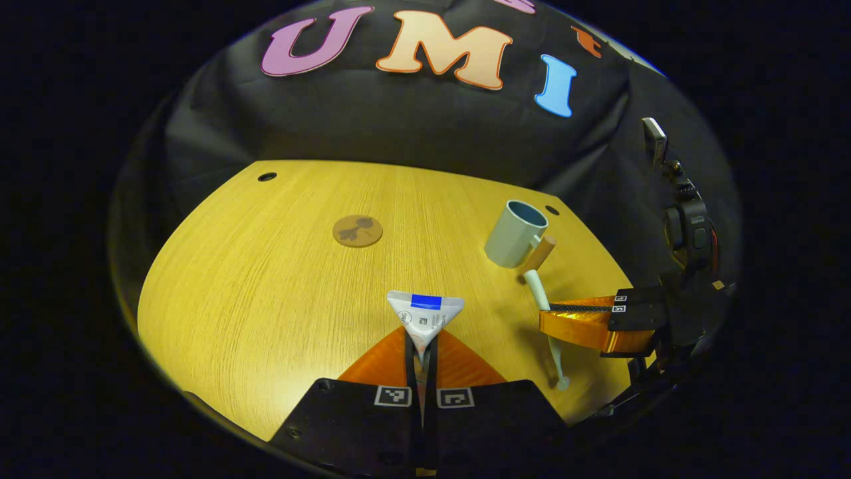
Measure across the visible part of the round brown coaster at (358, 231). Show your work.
Actual size ≈ 8.5 cm
Opposite edges: (332, 231), (382, 231)
Size in pixels = 382 − 332 = 50 px
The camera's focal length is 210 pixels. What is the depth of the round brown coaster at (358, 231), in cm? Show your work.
Distance = focal length × actual size / size in pixels = 210 × 8.5 / 50 = 35.7 cm
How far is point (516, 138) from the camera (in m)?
0.535
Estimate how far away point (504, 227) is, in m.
0.315
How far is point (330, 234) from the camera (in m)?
0.326
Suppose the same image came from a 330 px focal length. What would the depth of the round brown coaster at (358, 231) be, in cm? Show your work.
Distance = focal length × actual size / size in pixels = 330 × 8.5 / 50 = 56.1 cm
